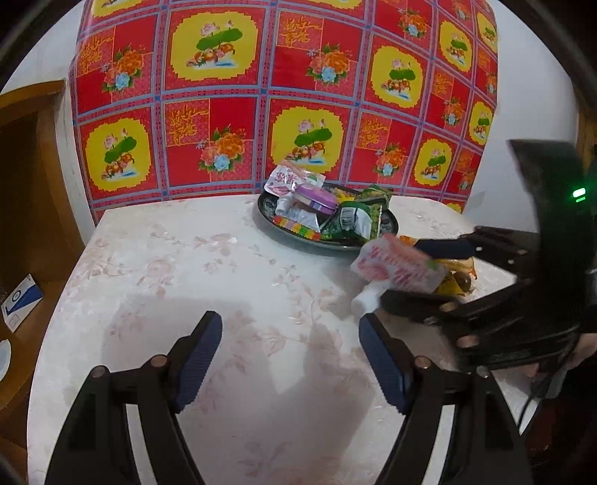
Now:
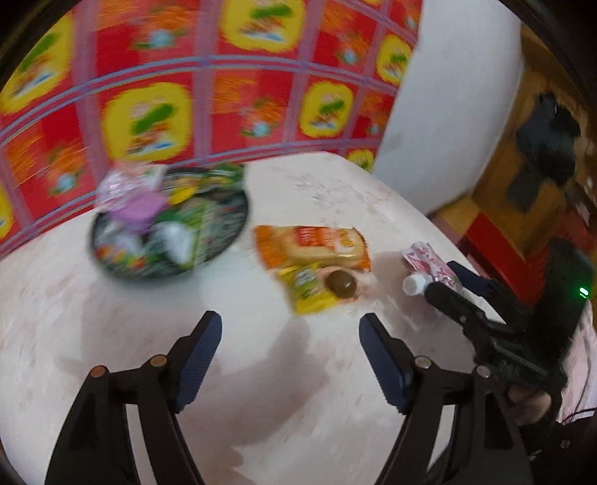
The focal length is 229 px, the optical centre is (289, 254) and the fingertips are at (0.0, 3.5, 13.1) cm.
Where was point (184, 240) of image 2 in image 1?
[366, 224]
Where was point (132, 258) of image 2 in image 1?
[310, 230]
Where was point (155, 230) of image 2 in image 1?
[341, 212]
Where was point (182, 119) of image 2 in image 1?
[334, 145]
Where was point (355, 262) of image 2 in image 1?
[467, 270]
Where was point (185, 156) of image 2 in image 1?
[331, 177]
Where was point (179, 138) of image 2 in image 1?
[329, 160]
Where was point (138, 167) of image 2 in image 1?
[301, 170]
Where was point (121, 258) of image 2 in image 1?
[299, 228]
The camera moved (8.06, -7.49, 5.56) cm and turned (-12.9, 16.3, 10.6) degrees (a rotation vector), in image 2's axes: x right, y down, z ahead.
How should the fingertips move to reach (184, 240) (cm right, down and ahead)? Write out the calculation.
Same point in image 1: (366, 224)
Lens distortion: too large to triangulate
Estimated depth ≈ 15.5 cm
Right of the camera ≈ -7.7 cm
Down from the camera ≈ -1.0 cm
Offset = (right, down, depth) − fingertips = (-7.7, -1.0, 15.5) − (0.0, 3.5, 13.1) = (-7.7, -4.5, 2.4) cm
If I closed now, would that point be between the fingertips? no
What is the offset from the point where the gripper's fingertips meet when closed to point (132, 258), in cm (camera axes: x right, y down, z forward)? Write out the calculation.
Same point in image 1: (310, 230)
Lens distortion: too large to triangulate
Estimated depth ≈ 16.1 cm
Right of the camera ≈ -13.3 cm
Down from the camera ≈ 0.4 cm
Offset = (right, down, depth) − fingertips = (-13.3, 0.4, 16.1) − (0.0, 3.5, 13.1) = (-13.3, -3.1, 3.0) cm
If I closed now, would that point be between the fingertips? no
